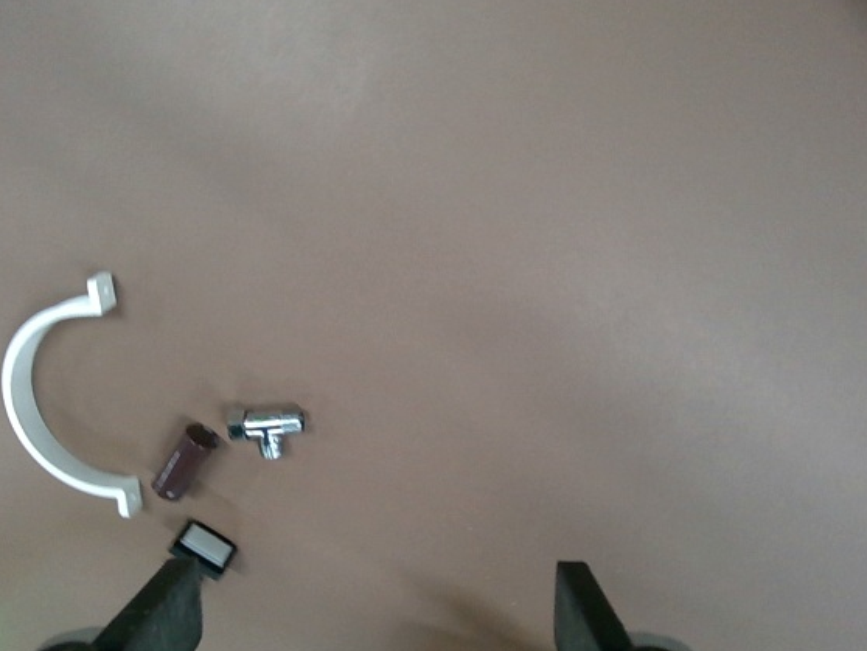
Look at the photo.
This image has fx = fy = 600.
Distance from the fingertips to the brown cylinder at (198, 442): 14 in.
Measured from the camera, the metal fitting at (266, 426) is 19 in away.
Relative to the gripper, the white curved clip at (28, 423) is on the left.
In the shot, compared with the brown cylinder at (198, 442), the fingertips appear lower.
